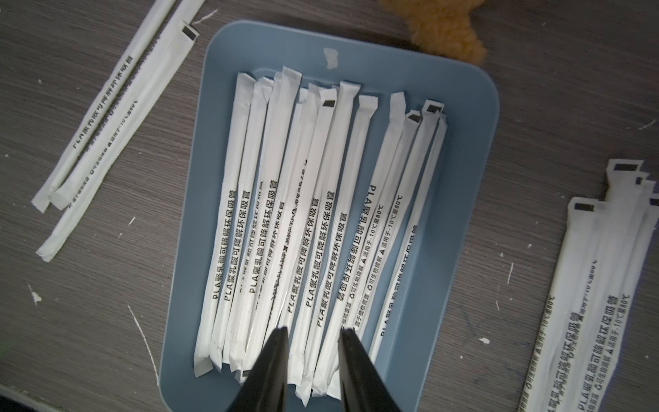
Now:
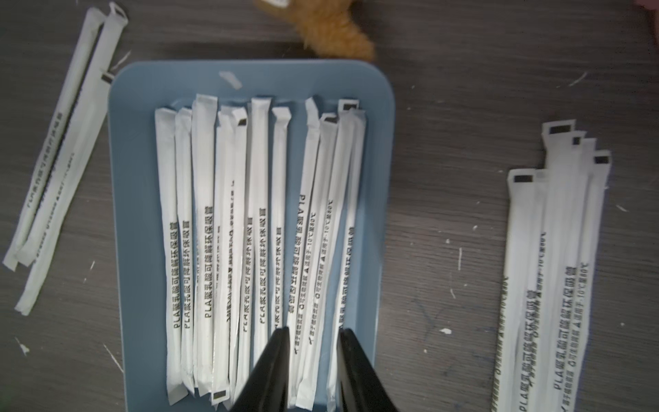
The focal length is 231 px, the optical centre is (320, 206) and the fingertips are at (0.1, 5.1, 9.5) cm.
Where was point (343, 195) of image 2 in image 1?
[412, 193]
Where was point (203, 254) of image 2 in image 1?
[259, 228]
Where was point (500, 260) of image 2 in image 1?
[548, 280]
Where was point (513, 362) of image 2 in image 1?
[546, 378]
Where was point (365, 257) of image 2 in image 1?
[422, 257]
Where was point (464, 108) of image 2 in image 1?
[539, 132]
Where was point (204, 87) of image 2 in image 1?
[296, 61]
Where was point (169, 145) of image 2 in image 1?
[244, 111]
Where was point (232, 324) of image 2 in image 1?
[276, 303]
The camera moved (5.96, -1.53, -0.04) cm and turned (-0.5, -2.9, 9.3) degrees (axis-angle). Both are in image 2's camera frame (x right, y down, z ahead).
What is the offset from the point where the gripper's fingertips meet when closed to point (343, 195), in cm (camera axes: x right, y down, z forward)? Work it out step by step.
Same point in image 1: (412, 193)
Lens distortion: small
With the camera's turn undone = (412, 193) rotated by (0.5, 2.9, -9.3) degrees = (422, 175)
Parallax in x = 422 - 343 = 79 px
Pixels from centre = 422 - 320 = 102 px
Depth = (focal length × move right - pixels from centre × move ahead) / parallax = (231 × 5.96 - 102 × (-0.04)) / 79 = (1376.76 - (-4.08)) / 79 = 1380.84 / 79 = 17.5 cm
Right of the camera = (x - centre x) × depth / focal length = (343 - 320) × 17.5 / 231 = 1.7 cm
Down from the camera = (y - centre y) × depth / focal length = (195 - 206) × 17.5 / 231 = -0.8 cm
From the fingertips = (right, down, depth) - fingertips = (1.7, -0.8, 17.5) - (0.1, 5.1, 9.5) = (1.6, -5.9, 8.0) cm
If I closed now, would that point be between the fingertips? no
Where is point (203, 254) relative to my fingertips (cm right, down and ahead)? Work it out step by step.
Same point in image 1: (259, 228)
Lens distortion: small
With the camera's turn undone = (259, 228) rotated by (0.5, 2.9, -9.3) degrees = (275, 234)
Parallax in x = 275 - 203 = 72 px
Pixels from centre = 275 - 320 = -45 px
Depth = (focal length × move right - pixels from centre × move ahead) / parallax = (231 × 5.96 - (-45) × (-0.04)) / 72 = (1376.76 - 1.8) / 72 = 1374.96 / 72 = 19.1 cm
Right of the camera ≈ -9.7 cm
Down from the camera ≈ 3.7 cm
From the fingertips = (right, down, depth) - fingertips = (-9.7, 3.7, 19.1) - (0.1, 5.1, 9.5) = (-9.8, -1.4, 9.6) cm
If I closed now, would that point be between the fingertips? no
